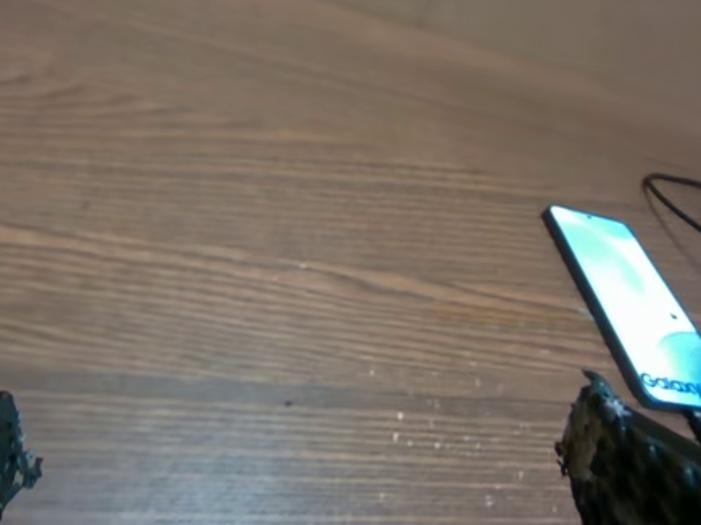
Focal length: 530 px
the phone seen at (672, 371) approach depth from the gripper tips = 167 millimeters
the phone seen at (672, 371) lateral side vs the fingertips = right
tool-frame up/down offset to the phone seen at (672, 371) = 132 millimeters down
